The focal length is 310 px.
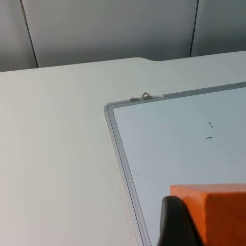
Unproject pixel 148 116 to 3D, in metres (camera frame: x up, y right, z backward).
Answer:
(0.012, 0.049, -0.603)

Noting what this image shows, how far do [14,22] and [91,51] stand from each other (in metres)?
0.19

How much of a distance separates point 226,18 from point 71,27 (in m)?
0.38

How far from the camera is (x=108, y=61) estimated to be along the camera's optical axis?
0.77 metres

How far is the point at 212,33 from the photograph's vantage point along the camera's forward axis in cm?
81.1

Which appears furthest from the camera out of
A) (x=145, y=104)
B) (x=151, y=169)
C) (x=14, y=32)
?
(x=14, y=32)

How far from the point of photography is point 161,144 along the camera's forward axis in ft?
1.79

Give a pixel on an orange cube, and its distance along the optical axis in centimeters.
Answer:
(239,212), 9.6 centimeters

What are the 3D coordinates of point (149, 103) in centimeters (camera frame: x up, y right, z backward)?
(3.9, 5.2, -63.3)

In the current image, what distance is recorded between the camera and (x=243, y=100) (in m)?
0.63

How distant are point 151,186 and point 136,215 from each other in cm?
5.5

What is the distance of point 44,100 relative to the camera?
0.66 metres

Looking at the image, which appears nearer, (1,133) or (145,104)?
(1,133)

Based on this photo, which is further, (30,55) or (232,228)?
(30,55)

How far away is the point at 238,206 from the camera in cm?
9.6

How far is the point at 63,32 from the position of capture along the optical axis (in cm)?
76.6

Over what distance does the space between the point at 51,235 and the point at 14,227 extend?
2.12 inches

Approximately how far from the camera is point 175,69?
2.412 feet
